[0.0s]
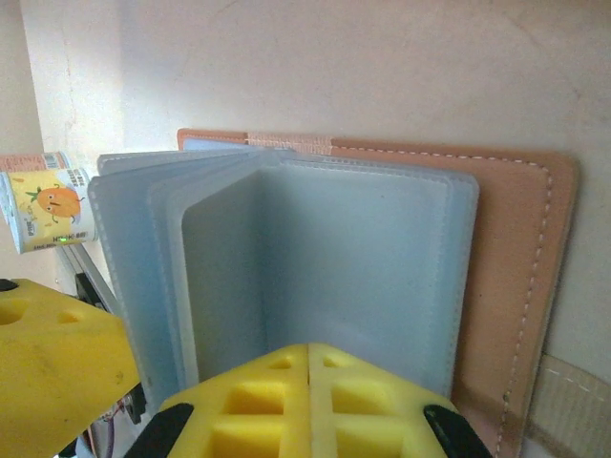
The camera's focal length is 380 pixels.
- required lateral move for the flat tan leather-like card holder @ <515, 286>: right
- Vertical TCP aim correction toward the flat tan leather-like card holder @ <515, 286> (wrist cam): up
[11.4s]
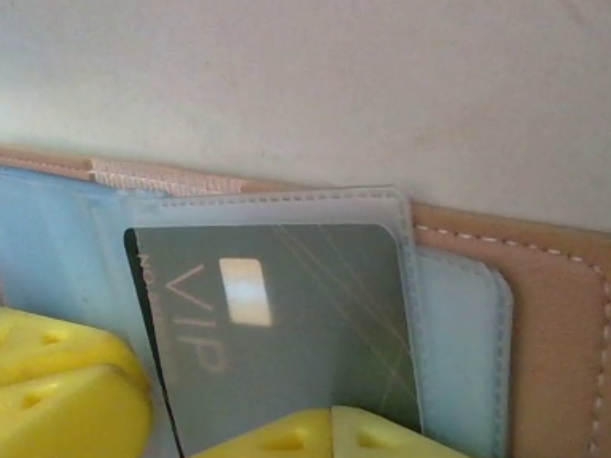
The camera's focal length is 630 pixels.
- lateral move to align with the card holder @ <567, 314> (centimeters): right: 2.6
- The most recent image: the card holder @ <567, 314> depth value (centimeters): 7.0
